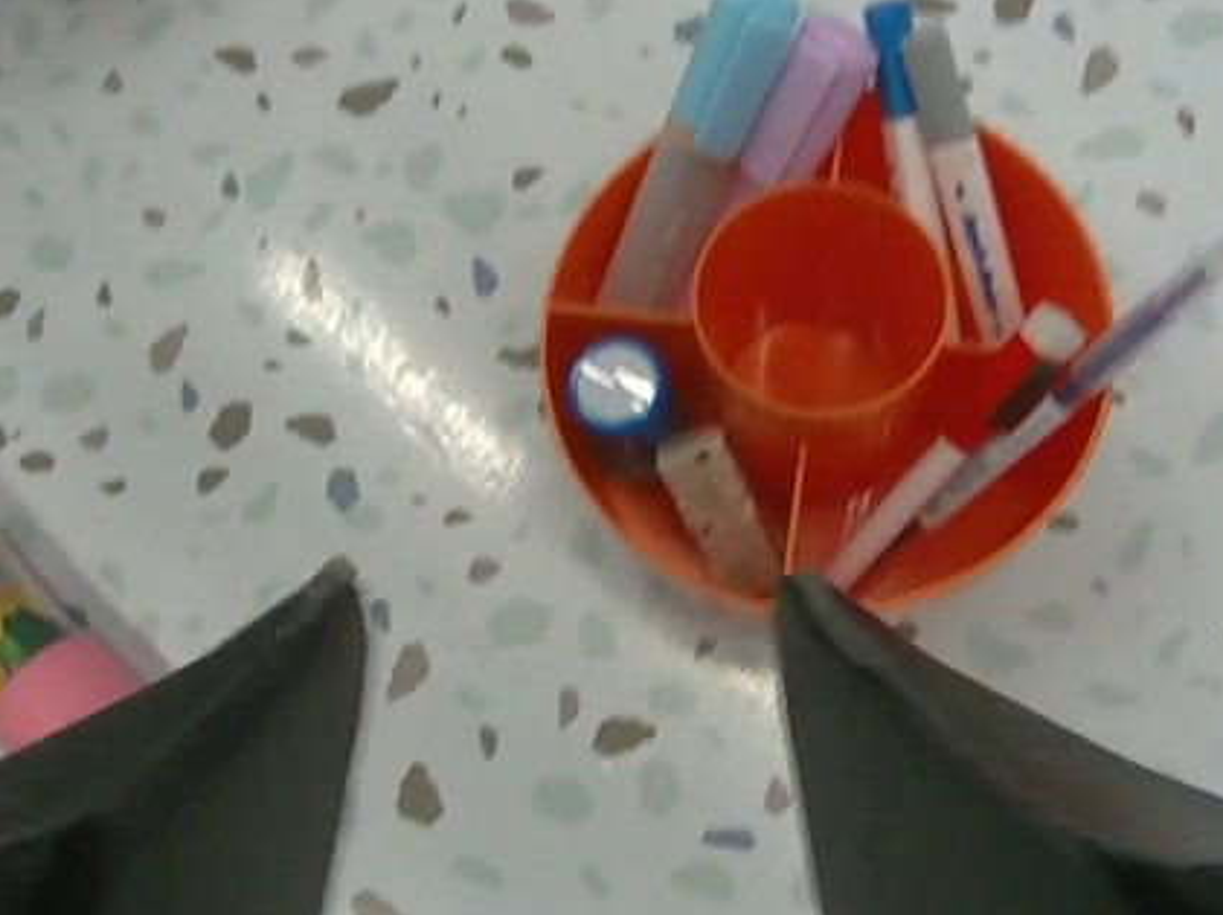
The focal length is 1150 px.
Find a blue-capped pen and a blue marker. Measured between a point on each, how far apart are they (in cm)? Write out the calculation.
Blue-capped pen: at (750, 21), depth ≈ 29.0 cm
Blue marker: at (1157, 312), depth ≈ 26.7 cm
Gap across the image ≈ 12.0 cm
Depth gap = 29.0 − 26.7 = 2.3 cm
Total distance = √(gap across the image² + depth gap²) = √(12.0² + 2.3²) = 12.2 cm
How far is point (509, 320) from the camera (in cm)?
41.3
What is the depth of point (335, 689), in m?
0.128
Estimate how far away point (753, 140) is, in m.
0.310
